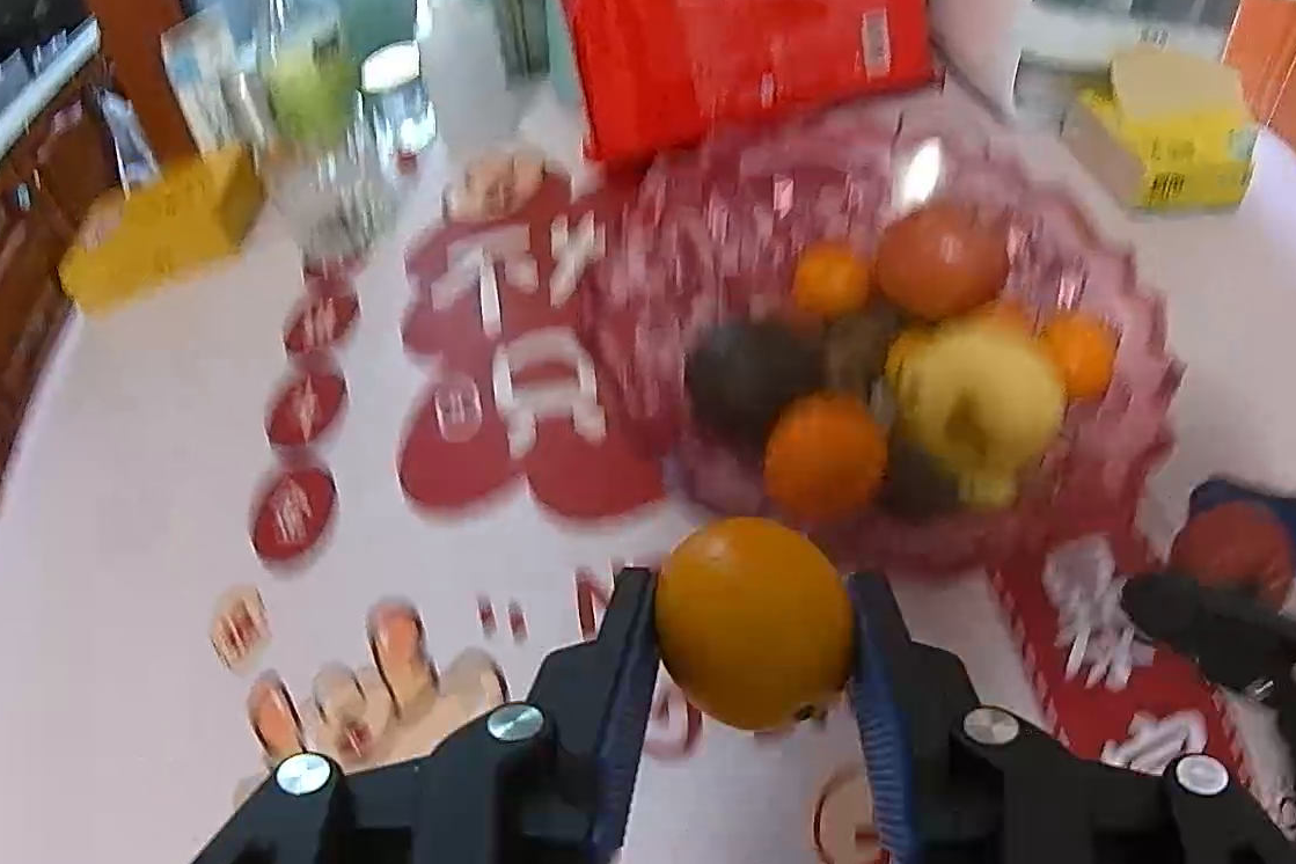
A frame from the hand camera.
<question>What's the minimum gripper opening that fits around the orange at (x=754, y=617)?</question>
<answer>3.1 cm.</answer>
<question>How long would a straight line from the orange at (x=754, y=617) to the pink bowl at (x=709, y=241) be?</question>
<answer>29.0 cm.</answer>
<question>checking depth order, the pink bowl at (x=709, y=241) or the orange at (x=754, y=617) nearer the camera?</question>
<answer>The orange.</answer>
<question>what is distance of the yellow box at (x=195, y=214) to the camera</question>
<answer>39.4 cm.</answer>
